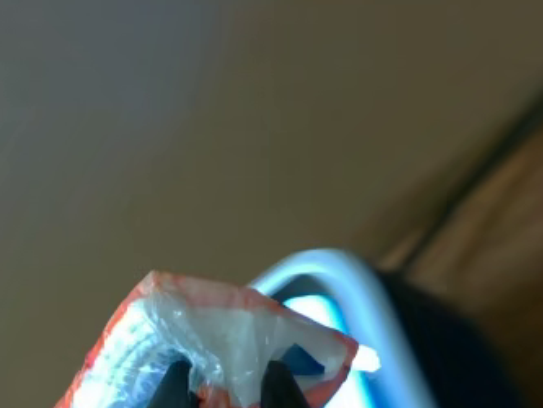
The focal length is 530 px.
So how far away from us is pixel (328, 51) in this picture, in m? 0.198m
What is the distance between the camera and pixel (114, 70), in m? 0.193m
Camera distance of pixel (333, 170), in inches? 9.4in
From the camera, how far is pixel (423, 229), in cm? 25.4cm
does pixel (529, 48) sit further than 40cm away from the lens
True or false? false
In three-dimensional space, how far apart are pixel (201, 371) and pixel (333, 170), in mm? 163mm
